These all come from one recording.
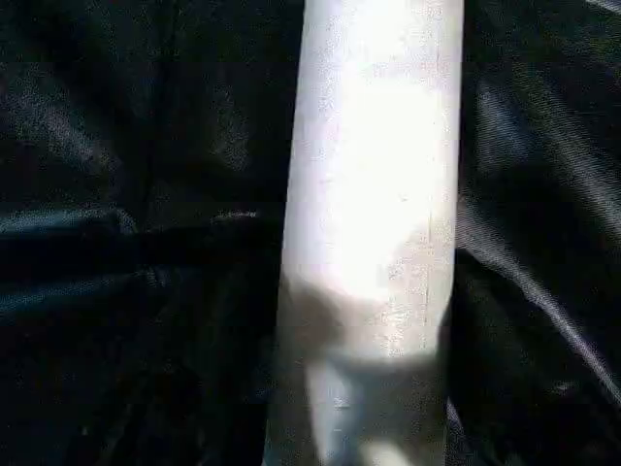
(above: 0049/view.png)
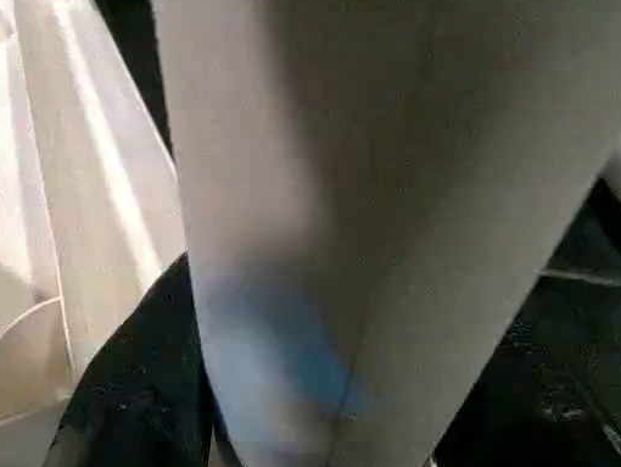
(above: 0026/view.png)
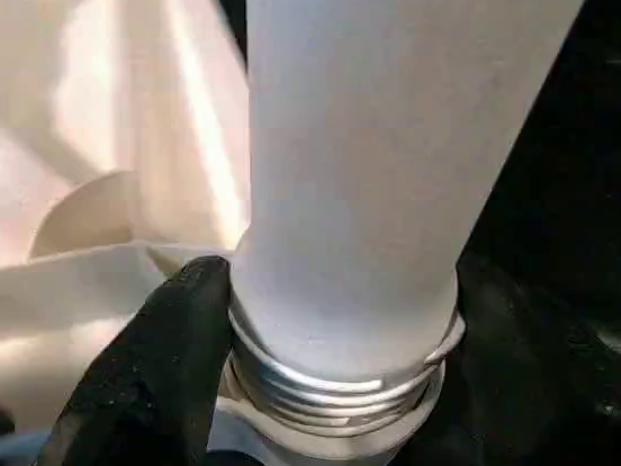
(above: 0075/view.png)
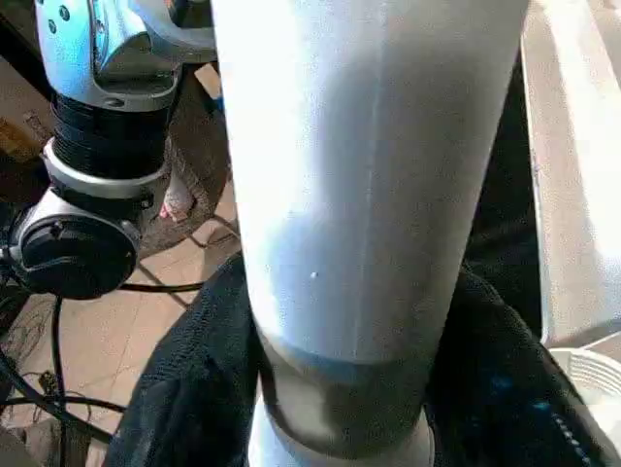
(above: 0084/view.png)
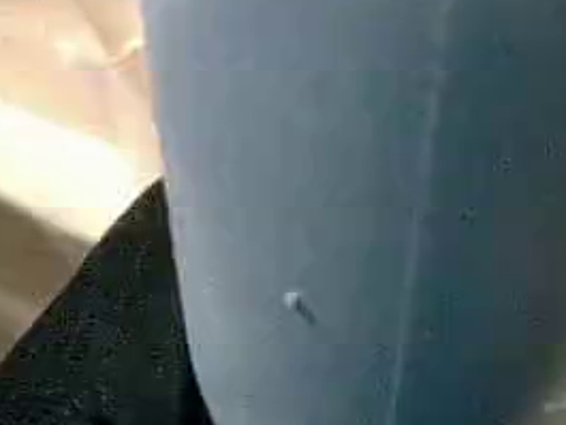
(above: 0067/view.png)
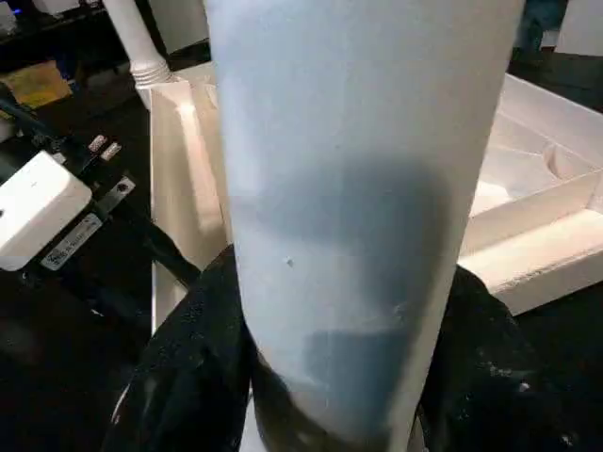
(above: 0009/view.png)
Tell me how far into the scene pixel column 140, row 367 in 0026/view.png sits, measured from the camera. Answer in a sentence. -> The range from the camera to pixel column 140, row 367 in 0026/view.png is 69 millimetres.
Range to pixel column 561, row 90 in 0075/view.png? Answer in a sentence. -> Pixel column 561, row 90 in 0075/view.png has a depth from the camera of 287 millimetres.
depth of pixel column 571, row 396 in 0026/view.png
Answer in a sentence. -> Measured from the camera, pixel column 571, row 396 in 0026/view.png is 70 millimetres away.
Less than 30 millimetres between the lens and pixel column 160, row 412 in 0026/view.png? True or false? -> False.
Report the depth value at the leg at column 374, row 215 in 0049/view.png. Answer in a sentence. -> Measured from the camera, the leg at column 374, row 215 in 0049/view.png is 78 millimetres away.
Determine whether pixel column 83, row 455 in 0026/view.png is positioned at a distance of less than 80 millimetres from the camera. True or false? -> True.
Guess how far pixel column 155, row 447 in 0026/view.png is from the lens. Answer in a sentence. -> The range from the camera to pixel column 155, row 447 in 0026/view.png is 64 millimetres.
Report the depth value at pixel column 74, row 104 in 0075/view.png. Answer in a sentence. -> The range from the camera to pixel column 74, row 104 in 0075/view.png is 240 millimetres.
